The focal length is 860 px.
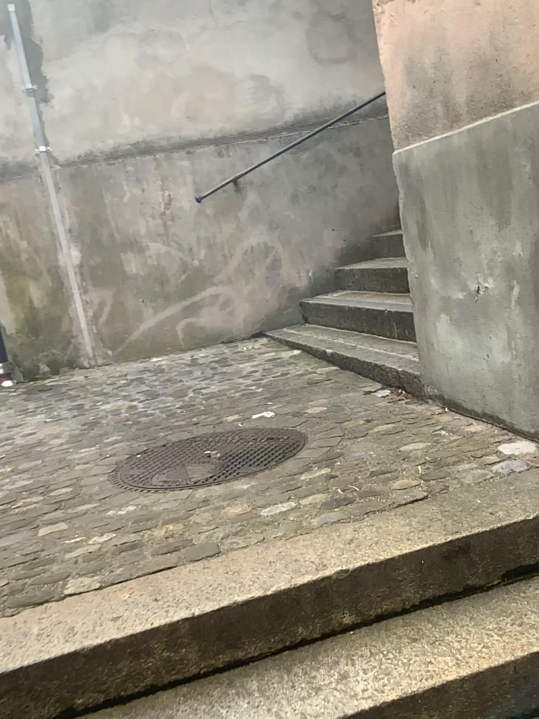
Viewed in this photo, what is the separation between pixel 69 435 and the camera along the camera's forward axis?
3.94 m

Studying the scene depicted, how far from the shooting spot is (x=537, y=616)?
1.93 metres

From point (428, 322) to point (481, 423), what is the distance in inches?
19.2

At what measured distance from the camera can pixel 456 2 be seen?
2.64 m

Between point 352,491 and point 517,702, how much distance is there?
2.76ft

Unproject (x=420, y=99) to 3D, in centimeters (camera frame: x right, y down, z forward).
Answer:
(51, -88, 294)

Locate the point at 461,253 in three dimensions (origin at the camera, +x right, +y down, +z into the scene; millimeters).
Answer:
(649, -358, 2906)

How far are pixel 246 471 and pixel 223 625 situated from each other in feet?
3.18

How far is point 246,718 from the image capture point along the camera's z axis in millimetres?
1737

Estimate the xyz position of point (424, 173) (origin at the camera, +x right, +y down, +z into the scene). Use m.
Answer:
(0.55, -0.65, 3.04)

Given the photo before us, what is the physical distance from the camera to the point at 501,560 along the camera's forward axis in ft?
6.94

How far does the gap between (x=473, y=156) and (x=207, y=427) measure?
5.17 ft

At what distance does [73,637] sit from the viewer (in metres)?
1.91

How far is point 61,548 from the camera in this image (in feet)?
8.10

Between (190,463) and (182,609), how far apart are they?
1.17 metres

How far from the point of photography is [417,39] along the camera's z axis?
9.50ft

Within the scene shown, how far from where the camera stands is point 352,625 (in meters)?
2.03
